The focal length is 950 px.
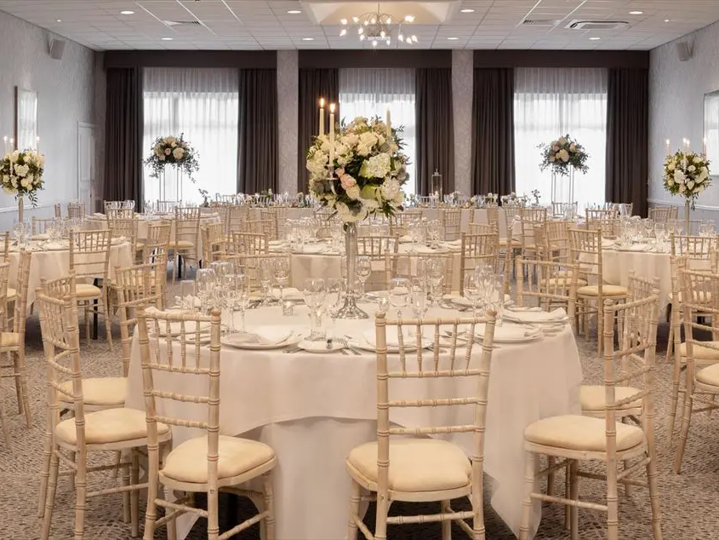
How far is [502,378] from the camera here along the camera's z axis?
3.82m

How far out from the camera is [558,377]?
4.09 metres

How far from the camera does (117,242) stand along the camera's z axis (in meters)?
9.72

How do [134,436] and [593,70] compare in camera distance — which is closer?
[134,436]

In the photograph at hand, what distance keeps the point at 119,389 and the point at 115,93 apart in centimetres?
1516

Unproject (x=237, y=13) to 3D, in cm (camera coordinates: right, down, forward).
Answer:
(-180, -379, 1404)

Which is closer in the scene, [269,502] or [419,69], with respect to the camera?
[269,502]

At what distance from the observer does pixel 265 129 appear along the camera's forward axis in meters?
18.7

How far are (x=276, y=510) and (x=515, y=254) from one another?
11.8 metres

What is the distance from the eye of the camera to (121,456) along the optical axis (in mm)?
4534

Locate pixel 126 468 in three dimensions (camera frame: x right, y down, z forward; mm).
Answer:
(-1061, 901, 4331)

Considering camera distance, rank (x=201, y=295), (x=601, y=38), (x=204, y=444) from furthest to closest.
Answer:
(x=601, y=38), (x=201, y=295), (x=204, y=444)

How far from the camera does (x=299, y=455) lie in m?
3.73

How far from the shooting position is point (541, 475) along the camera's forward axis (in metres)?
3.95

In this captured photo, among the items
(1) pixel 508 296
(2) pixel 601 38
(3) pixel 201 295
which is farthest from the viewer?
(2) pixel 601 38

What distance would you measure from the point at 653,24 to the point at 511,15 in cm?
247

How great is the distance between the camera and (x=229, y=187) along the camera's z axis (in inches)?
752

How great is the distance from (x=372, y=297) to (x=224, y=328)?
1234mm

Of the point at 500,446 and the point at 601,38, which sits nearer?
the point at 500,446

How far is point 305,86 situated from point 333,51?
874mm

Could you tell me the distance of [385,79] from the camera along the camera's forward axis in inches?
738

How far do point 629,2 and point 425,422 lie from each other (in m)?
10.8

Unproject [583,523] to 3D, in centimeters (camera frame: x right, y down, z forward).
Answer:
(105, 119, 445)
